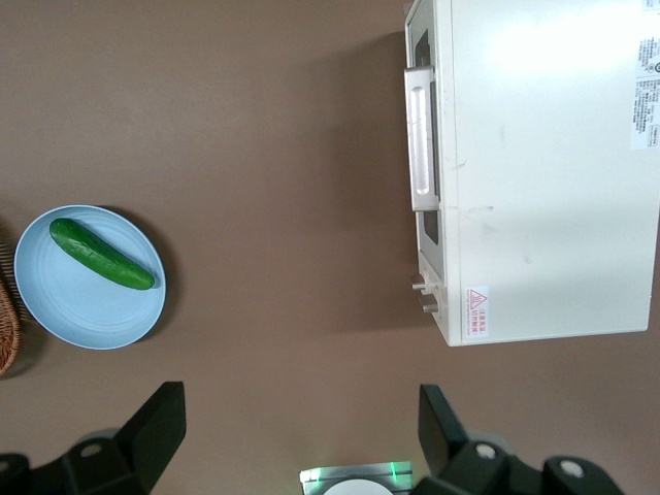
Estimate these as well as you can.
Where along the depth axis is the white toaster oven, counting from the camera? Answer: 35 cm
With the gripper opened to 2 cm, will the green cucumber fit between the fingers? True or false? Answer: false
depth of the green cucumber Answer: 55 cm
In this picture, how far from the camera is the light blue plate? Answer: 61 cm
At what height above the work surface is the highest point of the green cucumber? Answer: 4 cm
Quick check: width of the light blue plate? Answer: 22 cm
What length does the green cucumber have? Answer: 16 cm
